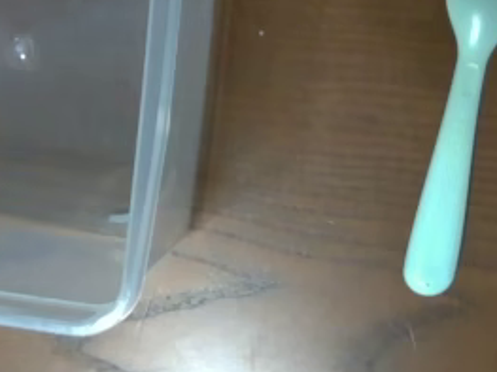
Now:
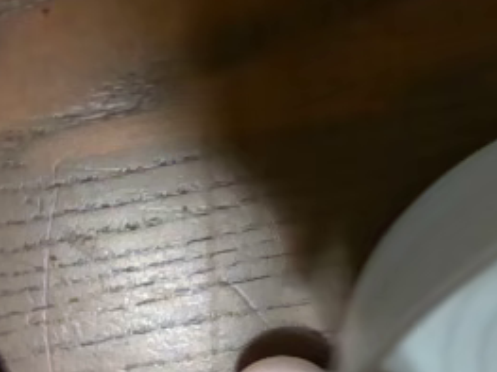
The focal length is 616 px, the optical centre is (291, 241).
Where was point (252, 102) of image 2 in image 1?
out of view
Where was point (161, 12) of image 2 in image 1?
out of view
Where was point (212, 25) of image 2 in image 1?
out of view
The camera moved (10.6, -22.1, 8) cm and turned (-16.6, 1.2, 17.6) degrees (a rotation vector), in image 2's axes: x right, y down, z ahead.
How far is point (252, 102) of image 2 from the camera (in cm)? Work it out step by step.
Match in image 1: out of view, so can't triangulate
Depth ≈ 10.0 cm
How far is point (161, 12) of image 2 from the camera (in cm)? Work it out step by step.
Match in image 1: out of view, so can't triangulate
Depth ≈ 9.3 cm
